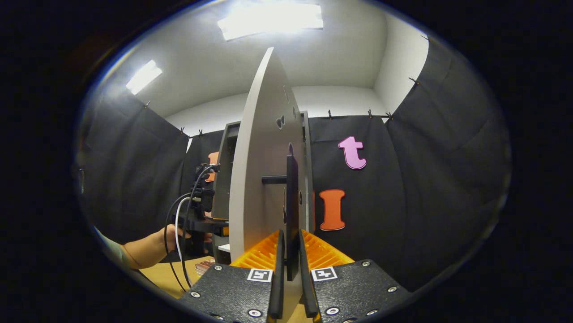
### Which is farther out, pixel (175, 150) or pixel (388, 245)?
pixel (175, 150)

### Camera-to-pixel (322, 226) range, in meters? Just the number.
0.765

### Tell me the distance from the viewpoint to pixel (369, 236). Use meters. Just the number.
0.677

### I'd like the distance from the camera to pixel (354, 207). Use meters. Just the number.
0.769

### What's the range from the camera to pixel (371, 189), in meters? Just the number.
0.784

